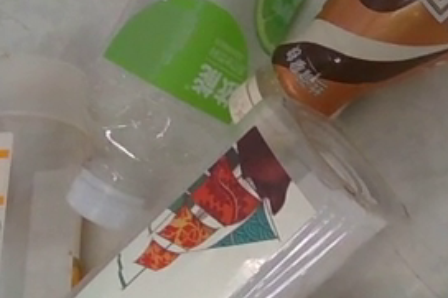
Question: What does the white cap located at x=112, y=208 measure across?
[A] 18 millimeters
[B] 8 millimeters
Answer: A

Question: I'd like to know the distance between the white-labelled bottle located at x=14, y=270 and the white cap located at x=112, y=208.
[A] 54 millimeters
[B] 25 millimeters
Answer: A

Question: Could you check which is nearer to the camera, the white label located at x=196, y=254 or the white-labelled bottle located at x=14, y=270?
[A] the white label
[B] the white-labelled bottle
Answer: A

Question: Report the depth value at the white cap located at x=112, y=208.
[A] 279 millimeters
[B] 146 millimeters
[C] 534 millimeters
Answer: A

